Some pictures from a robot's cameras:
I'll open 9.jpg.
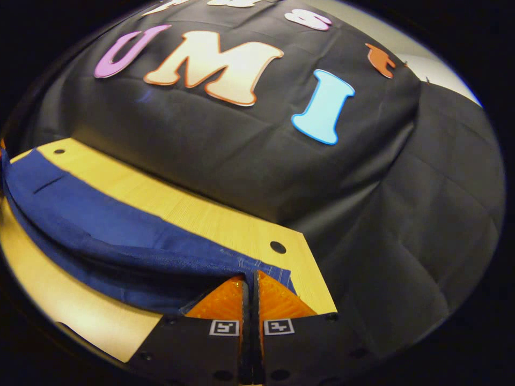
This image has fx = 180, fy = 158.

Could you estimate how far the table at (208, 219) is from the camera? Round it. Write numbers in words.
forty-four centimetres
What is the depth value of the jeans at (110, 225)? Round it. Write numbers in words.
twenty-two centimetres
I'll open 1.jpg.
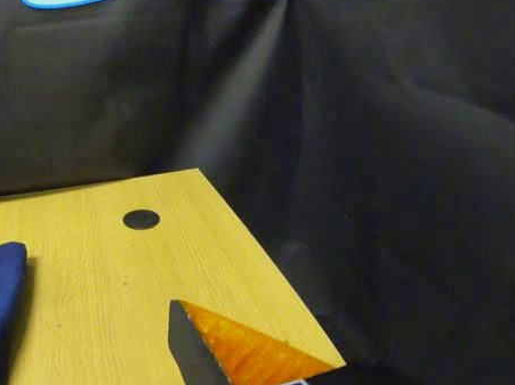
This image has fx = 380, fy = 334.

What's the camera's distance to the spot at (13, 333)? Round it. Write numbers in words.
thirty centimetres
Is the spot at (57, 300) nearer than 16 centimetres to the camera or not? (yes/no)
no
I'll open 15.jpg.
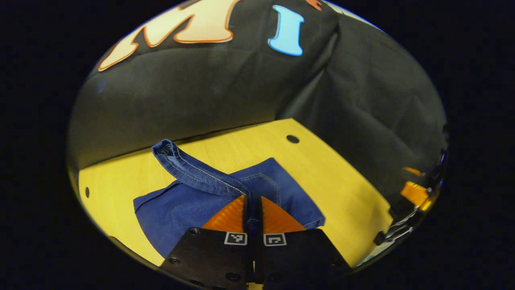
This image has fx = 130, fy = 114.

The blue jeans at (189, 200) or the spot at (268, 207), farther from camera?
the blue jeans at (189, 200)
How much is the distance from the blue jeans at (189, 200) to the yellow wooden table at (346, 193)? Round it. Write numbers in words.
forty-one centimetres
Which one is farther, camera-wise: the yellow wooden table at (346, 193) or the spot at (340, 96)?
the spot at (340, 96)
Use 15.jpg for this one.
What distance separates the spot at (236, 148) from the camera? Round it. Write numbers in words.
thirty-eight centimetres
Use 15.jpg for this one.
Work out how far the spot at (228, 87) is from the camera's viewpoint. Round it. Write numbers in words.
thirty-two centimetres
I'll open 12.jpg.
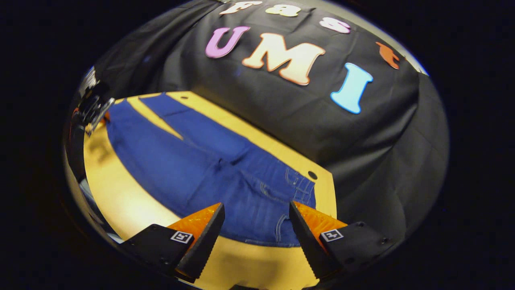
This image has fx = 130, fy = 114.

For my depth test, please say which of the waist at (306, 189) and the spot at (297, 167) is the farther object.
the spot at (297, 167)
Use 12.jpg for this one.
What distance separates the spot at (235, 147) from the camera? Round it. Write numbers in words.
forty-two centimetres
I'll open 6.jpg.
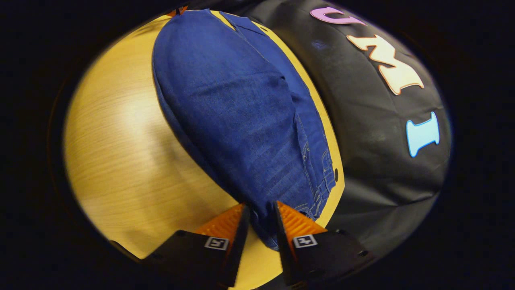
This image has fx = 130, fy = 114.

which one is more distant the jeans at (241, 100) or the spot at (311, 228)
the jeans at (241, 100)
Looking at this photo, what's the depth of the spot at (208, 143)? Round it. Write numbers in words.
eleven centimetres
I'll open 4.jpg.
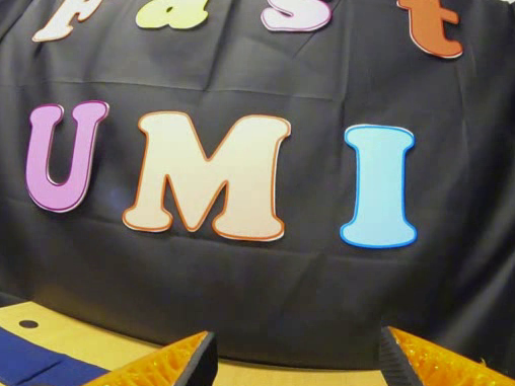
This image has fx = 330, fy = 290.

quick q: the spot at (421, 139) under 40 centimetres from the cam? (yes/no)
no
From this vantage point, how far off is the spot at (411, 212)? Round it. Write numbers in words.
fifty-eight centimetres
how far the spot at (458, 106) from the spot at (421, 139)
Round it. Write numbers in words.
fifteen centimetres
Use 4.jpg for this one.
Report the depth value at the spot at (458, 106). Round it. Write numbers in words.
sixty centimetres
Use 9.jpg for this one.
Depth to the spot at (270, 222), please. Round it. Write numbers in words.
sixty centimetres
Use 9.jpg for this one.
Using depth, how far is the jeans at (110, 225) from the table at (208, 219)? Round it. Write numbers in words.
twenty-six centimetres
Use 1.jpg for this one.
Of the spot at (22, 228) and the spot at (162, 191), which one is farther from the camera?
the spot at (162, 191)
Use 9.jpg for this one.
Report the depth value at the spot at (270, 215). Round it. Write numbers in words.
fifty-seven centimetres
